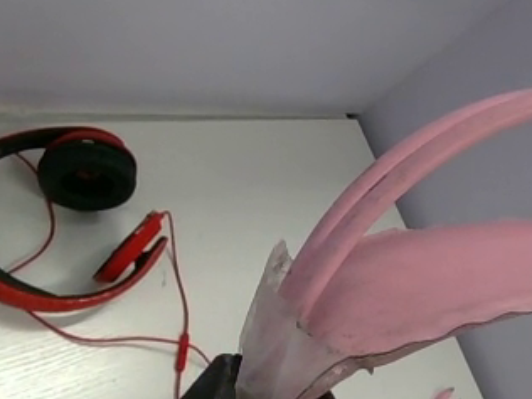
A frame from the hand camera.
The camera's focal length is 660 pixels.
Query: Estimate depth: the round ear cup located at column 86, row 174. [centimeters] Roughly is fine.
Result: ~62 cm.
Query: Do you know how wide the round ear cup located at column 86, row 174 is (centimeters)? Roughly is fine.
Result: ~9 cm.
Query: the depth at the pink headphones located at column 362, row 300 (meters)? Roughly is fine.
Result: ~0.13 m.
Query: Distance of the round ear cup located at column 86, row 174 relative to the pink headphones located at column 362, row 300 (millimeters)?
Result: ~548 mm.
